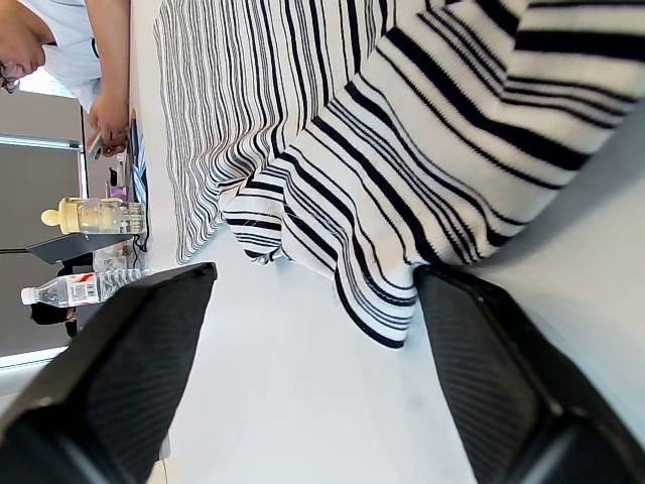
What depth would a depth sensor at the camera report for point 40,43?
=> Looks like 31.6 in.
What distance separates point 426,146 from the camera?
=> Estimated at 3.2 in.
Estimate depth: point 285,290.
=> About 6.4 in from the camera.
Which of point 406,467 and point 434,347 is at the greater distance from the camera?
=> Point 406,467 is more distant.
